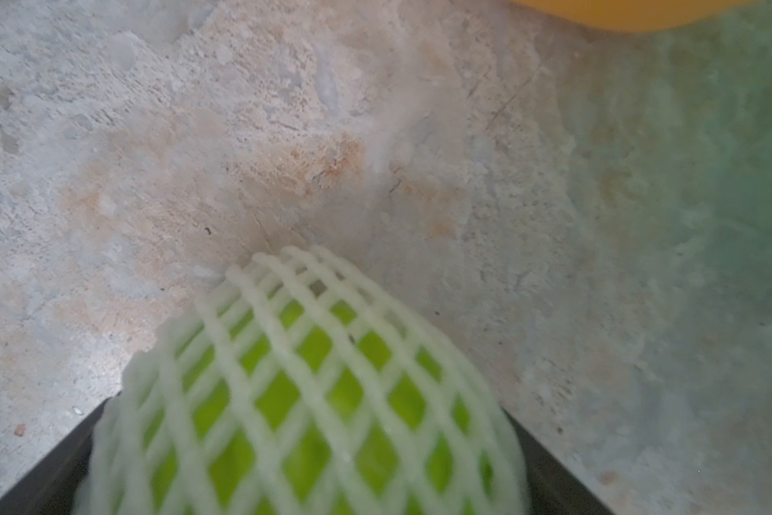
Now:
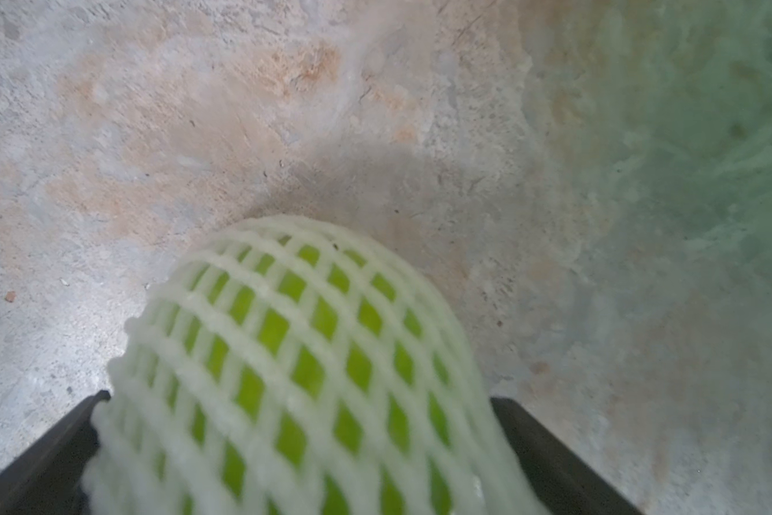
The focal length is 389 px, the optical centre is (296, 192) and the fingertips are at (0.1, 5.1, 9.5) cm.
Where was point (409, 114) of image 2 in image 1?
[444, 206]
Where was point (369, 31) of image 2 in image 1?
[394, 120]
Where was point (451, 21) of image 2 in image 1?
[484, 104]
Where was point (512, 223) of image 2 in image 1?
[566, 319]
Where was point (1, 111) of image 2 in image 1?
[2, 230]
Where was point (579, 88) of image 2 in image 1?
[629, 166]
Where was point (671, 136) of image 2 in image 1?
[736, 212]
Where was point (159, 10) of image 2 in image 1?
[167, 112]
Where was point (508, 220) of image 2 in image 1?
[561, 315]
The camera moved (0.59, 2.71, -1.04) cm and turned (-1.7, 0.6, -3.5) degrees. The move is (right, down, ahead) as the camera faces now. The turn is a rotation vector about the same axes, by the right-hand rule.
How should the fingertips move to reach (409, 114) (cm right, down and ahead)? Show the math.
In image 1: (444, 206)
Lens distortion: small
Without the rotation = (444, 206) rotated by (1.7, -0.6, 3.5) degrees = (438, 203)
Disparity in y = 203 − 114 = 89 px
Pixels from centre = 203 − 192 = 11 px
Depth = (focal length × move down − pixels from centre × move ahead) / disparity = (389 × 2.71 − 11 × (-1.04)) / 89 = (1054.19 − (-11.44)) / 89 = 1065.63 / 89 = 12.0 cm
Right of the camera ≈ 3.5 cm
Down from the camera ≈ -2.2 cm
From the fingertips = (right, down, depth) − fingertips = (3.5, -2.2, 12.0) − (0.1, 5.1, 9.5) = (3.4, -7.3, 2.5) cm
Between the fingers? no
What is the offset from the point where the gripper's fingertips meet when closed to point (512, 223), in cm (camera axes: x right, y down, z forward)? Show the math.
In image 1: (566, 319)
Lens distortion: small
Without the rotation = (566, 319) rotated by (1.7, -0.6, 3.5) degrees = (550, 321)
Disparity in y = 321 − 223 = 98 px
Pixels from centre = 321 − 192 = 129 px
Depth = (focal length × move down − pixels from centre × move ahead) / disparity = (389 × 2.71 − 129 × (-1.04)) / 98 = (1054.19 − (-134.16)) / 98 = 1188.35 / 98 = 12.1 cm
Right of the camera = (x − centre x) × depth / focal length = (512 − 296) × 12.1 / 389 = 6.7 cm
Down from the camera = (y − centre y) × depth / focal length = (223 − 192) × 12.1 / 389 = 1.0 cm
From the fingertips = (right, down, depth) − fingertips = (6.7, 1.0, 12.1) − (0.1, 5.1, 9.5) = (6.6, -4.1, 2.6) cm
Between the fingers? no
